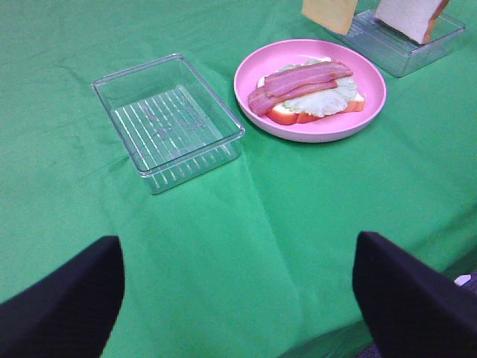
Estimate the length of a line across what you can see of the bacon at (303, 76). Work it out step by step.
Real size: about 12.5 cm
Opposite edges: (264, 88), (344, 64)
Size in pixels = sqrt((344 - 264)^2 + (88 - 64)^2) = 84 px
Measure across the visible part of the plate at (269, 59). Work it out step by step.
Real size: about 20.9 cm
Opposite edges: (234, 90), (386, 90)
Size in pixels = 386 - 234 = 152 px
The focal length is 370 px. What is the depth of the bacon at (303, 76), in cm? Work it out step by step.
Depth = focal length * real size / size in pixels = 370 * 12.5 / 84 = 55.1 cm
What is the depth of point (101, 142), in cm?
49.3
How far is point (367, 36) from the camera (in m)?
0.593
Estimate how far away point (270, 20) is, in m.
0.692
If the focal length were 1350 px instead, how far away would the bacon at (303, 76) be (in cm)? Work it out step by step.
Depth = focal length * real size / size in pixels = 1350 * 12.5 / 84 = 200.9 cm
